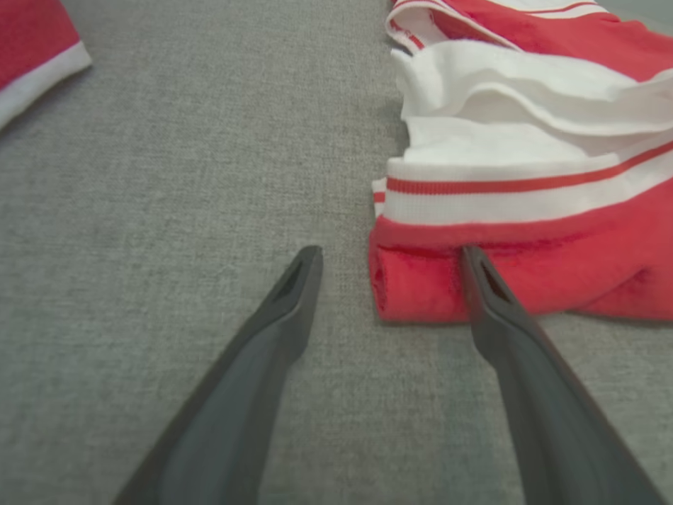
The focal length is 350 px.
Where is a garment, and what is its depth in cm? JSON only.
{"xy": [570, 167], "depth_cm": 11.0}
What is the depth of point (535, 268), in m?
0.110
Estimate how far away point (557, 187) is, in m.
0.108
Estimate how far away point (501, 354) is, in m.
0.076
